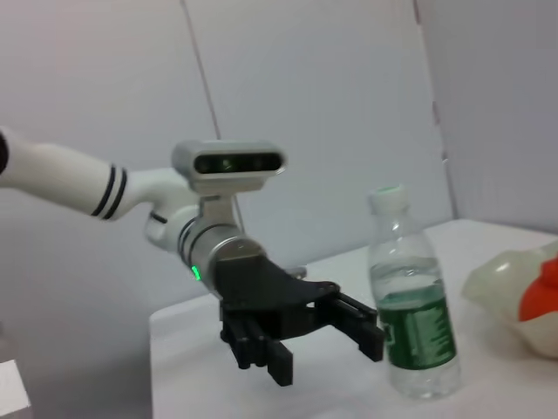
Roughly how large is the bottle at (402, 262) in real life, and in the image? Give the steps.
Actual span ~ 17.5 cm
Edge pixels: (388, 188), (430, 398)
Apparent span = sqrt((430 - 388)**2 + (398 - 188)**2) = 214 px
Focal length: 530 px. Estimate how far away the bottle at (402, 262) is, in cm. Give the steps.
Depth = focal length * actual span / apparent span = 530 * 17.5 / 214 = 43.3 cm
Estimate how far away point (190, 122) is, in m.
0.84
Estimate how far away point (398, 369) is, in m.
0.44
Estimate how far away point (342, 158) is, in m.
0.93
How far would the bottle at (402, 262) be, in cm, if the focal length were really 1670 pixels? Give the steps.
Depth = focal length * actual span / apparent span = 1670 * 17.5 / 214 = 136.6 cm
